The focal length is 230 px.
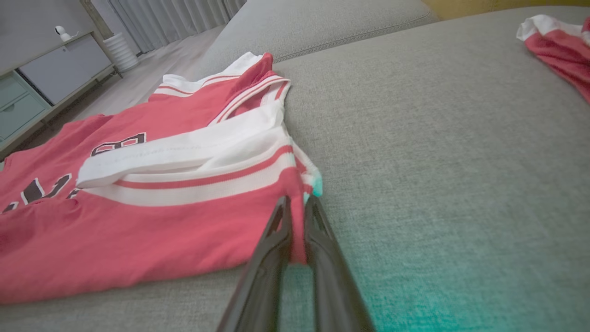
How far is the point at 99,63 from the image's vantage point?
2.181 m

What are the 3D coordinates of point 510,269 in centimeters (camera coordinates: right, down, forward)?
(7.8, 3.1, 8.0)

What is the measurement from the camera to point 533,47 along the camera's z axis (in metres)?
0.157

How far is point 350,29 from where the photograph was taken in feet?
1.398

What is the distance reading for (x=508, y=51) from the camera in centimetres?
17.3

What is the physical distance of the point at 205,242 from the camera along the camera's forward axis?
0.107 m

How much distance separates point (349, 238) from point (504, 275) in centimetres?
5.7

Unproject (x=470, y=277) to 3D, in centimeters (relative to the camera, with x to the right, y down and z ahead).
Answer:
(6.5, 3.4, 8.2)

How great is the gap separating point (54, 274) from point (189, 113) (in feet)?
0.511

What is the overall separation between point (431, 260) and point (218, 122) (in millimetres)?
151

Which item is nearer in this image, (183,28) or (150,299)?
(150,299)

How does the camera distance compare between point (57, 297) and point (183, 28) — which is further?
point (183, 28)

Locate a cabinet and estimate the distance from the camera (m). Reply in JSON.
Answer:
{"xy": [50, 69], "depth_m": 1.710}

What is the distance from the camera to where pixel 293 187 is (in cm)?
10.2

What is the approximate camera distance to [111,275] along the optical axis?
0.366ft

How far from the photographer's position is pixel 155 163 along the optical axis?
13.4 centimetres

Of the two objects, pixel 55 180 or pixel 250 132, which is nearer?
pixel 250 132

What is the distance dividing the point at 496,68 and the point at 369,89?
0.296 ft
